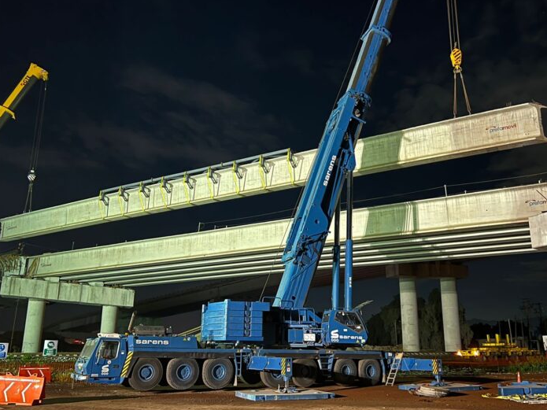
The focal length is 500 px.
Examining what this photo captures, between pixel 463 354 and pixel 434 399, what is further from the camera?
pixel 463 354

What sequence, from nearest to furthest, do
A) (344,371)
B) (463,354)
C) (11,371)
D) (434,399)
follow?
(434,399) < (344,371) < (11,371) < (463,354)

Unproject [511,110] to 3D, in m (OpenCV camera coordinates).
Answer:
(12.13, -4.80, 25.23)

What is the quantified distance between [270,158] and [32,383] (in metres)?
21.8

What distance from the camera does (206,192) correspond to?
1434 inches

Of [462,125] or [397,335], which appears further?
[397,335]

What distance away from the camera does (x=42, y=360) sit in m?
31.1

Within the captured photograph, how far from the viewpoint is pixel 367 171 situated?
30.2 m

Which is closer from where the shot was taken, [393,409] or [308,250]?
[393,409]

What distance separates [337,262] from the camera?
71.4 ft

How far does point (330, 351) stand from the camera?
19.8m

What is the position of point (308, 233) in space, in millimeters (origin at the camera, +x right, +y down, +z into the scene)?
(1408, 1123, 19839)

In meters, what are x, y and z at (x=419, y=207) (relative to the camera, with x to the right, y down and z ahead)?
(8.25, 0.13, 28.20)

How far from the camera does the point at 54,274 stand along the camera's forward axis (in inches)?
1795

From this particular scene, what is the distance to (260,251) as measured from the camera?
110ft

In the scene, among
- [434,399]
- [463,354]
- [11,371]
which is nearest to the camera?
[434,399]

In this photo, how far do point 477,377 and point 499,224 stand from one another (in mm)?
8287

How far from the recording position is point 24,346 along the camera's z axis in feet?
155

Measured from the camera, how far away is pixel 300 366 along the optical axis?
19.2m

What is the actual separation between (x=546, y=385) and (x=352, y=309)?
291 inches

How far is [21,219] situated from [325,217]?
37009 millimetres

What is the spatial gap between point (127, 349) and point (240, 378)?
14.6 feet

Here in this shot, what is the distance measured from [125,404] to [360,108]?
14.8m
